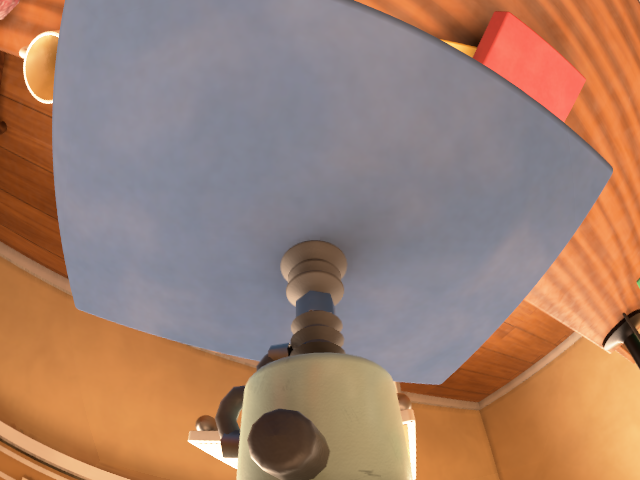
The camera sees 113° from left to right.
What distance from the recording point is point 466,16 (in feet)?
1.062

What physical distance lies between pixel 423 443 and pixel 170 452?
6.076 ft

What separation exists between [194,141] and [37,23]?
20.10 inches

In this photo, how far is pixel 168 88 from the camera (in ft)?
0.267

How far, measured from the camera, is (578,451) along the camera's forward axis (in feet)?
5.332

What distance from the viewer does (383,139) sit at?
9.4 centimetres

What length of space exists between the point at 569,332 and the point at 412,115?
3.095 metres

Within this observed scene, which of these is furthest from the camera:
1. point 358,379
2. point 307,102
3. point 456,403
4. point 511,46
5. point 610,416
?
point 456,403

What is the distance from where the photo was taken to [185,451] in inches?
51.95

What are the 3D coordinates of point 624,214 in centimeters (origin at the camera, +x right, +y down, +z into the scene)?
(70.8, -5.9, 52.1)

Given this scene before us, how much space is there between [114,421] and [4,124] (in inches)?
61.47

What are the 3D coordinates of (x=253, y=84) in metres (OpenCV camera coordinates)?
(-0.019, -0.044, 0.083)

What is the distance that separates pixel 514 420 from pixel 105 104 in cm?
339.9

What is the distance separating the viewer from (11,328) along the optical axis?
1.155m

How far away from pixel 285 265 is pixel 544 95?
41.1 centimetres

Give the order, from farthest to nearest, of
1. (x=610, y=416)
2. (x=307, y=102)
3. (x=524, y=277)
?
(x=610, y=416)
(x=524, y=277)
(x=307, y=102)

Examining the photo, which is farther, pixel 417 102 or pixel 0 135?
pixel 0 135

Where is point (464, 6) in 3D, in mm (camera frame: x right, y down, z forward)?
(186, -301, 316)

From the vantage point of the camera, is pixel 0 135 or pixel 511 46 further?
pixel 0 135

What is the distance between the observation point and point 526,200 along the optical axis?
108mm

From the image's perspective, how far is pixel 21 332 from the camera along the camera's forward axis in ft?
3.892

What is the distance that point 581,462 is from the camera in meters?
1.546

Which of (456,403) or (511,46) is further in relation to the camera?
(456,403)
